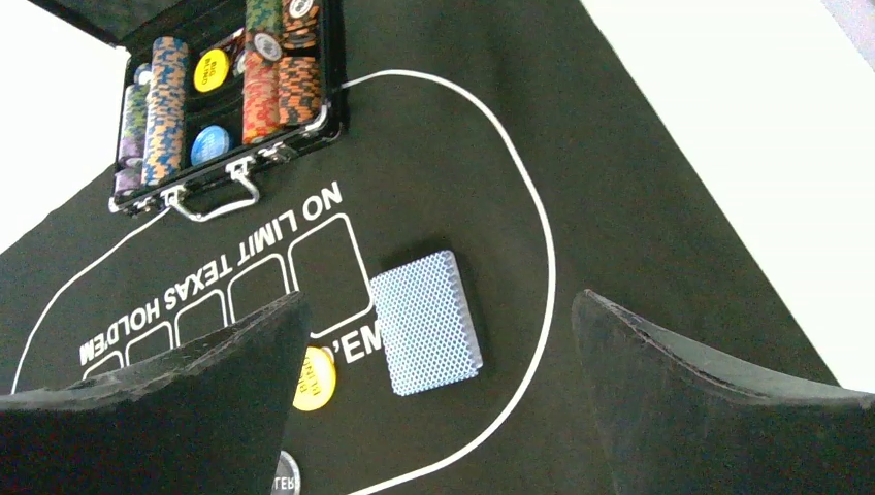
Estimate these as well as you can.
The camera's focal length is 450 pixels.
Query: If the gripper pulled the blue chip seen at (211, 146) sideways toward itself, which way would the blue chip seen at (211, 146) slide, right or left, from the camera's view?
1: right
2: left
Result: 1
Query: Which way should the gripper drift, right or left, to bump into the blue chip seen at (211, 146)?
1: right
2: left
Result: 2
